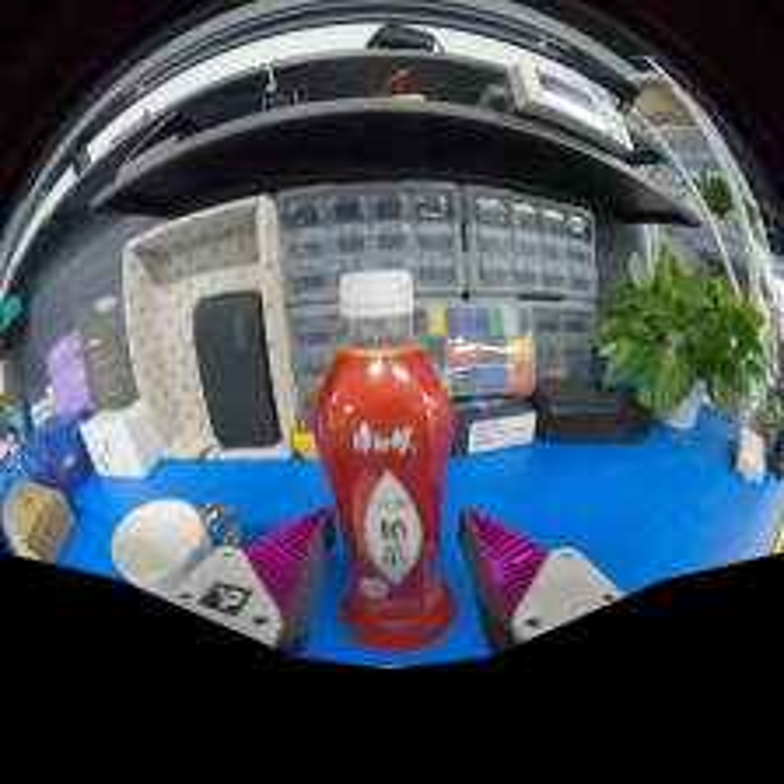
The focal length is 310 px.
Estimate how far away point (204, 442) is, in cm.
41.6
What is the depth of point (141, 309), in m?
0.335
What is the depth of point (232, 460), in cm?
40.0
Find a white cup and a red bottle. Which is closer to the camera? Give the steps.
White cup: at (155, 544), depth: about 16.5 cm
Red bottle: at (383, 414), depth: about 11.0 cm
Compare the depths: 11.0 < 16.5
Closer: red bottle
